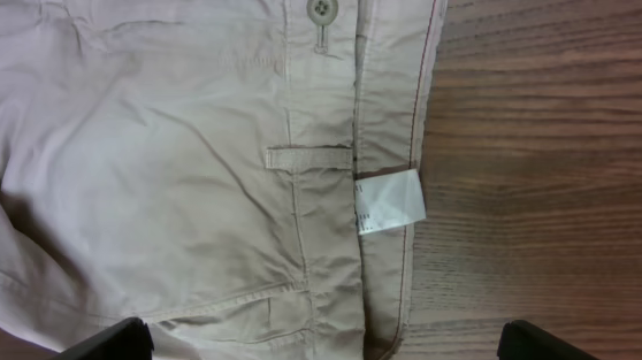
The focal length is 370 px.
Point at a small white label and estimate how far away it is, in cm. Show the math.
Position in the image: (390, 204)
Edge pixels: (356, 208), (422, 195)
Size in pixels = √((422 − 356)² + (208 − 195)²) = 67 px
Real size ≈ 4.3 cm
Distance = focal length × real size / size in pixels = 370 × 4.3 / 67 = 23.7 cm
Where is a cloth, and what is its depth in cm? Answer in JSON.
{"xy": [173, 136], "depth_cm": 26.4}
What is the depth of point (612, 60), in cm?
19.4
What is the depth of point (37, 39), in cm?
26.3
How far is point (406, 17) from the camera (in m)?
0.209
